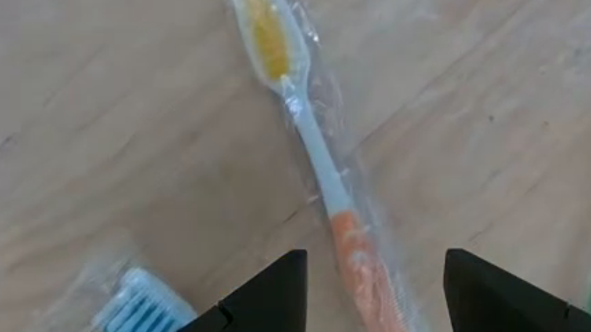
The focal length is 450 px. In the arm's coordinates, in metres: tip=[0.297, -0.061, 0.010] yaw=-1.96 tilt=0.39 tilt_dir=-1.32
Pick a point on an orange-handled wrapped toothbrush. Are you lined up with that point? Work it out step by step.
Orange-handled wrapped toothbrush: pixel (332, 203)
Spot straight below the gripper: (353, 249)
Error right in the image: about -0.006 m
Error up in the image: about 0.014 m
Image right, in the arm's axes = (cos(yaw), sin(yaw)) = (cos(-1.96), sin(-1.96)) = (-0.379, -0.925)
Image up, in the arm's axes = (-sin(yaw), cos(yaw)) = (0.925, -0.379)
Move = error right * image right + error up * image up = -0.006 * (-0.379, -0.925) + 0.014 * (0.925, -0.379) = (0.015, 0.000) m
New position = tip + move = (0.297, -0.061) + (0.015, 0.000) = (0.312, -0.061) m
Distance to move = sqrt(0.015^2 + 0.000^2) = 0.015 m
Lined up (within 0.02 m)? 0.015 < 0.02, so yes
